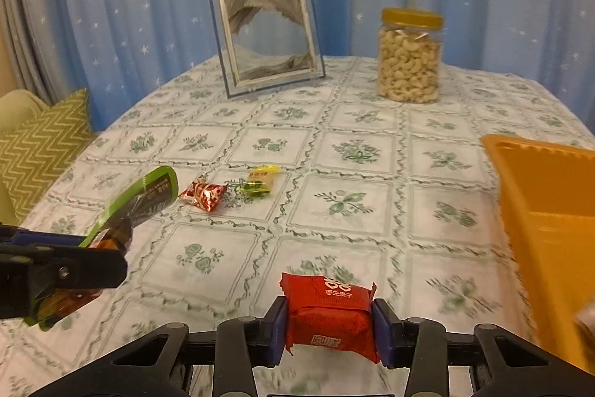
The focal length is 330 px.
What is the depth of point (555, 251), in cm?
23.1
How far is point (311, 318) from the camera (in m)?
0.123
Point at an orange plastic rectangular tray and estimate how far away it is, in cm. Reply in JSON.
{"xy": [563, 182], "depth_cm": 24.7}
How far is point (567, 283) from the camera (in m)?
0.206
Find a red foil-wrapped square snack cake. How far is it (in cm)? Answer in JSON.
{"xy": [332, 313], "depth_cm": 12.4}
